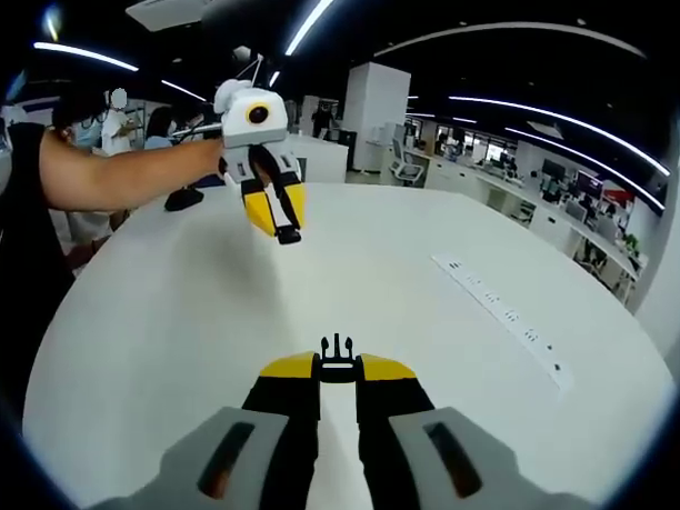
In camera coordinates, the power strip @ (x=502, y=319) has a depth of 247 millimeters.
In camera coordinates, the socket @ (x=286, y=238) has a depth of 211 millimeters.
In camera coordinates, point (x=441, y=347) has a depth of 209 millimeters.
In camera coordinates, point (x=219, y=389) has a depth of 145 millimeters.
